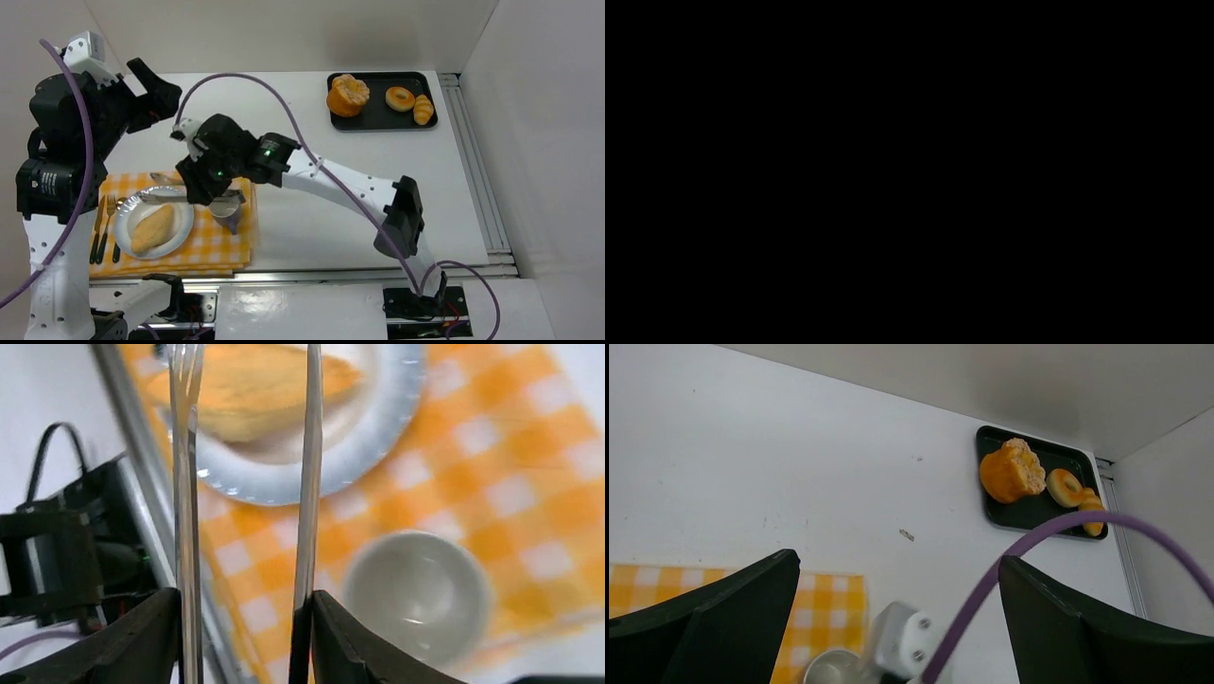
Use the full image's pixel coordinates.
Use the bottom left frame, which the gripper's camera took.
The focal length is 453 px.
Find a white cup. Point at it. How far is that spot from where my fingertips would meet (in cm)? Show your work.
Where the fingertips would meet: at (243, 599), depth: about 14.9 cm
White cup: at (417, 585), depth: about 31.0 cm
Forward = object depth - fingertip depth = 31.0 - 14.9 = 16.1 cm
Right of the fingertips: about 11.4 cm
Down from the fingertips: about 1.2 cm
Distance = sqrt(forward^2 + right^2 + down^2) = sqrt(16.1^2 + 11.4^2 + 1.2^2) = 19.8 cm
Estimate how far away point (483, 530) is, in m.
0.323
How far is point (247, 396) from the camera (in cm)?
33.1
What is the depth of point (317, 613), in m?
0.128
